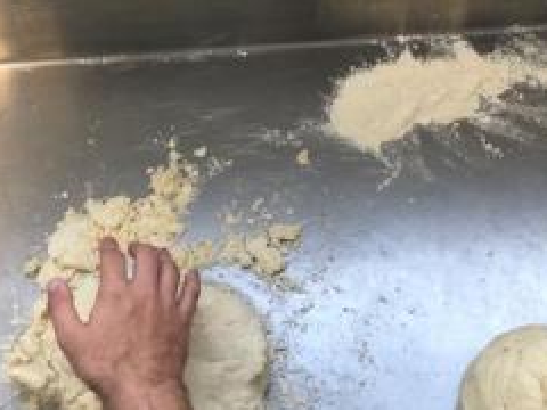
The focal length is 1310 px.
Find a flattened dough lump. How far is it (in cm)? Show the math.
Position in the image: (206, 376)
Endpoints: (12, 381), (267, 372)
Size in pixels = √((267 − 12)² + (381 − 372)²) = 255 px
Physical size ≈ 20.2 cm
Distance from the camera = focal length × physical size ÷ size in pixels = 1310 × 20.2 ÷ 255 = 103.8 cm
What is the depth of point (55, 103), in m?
1.209
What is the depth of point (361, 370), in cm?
106.2
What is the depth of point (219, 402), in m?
1.016
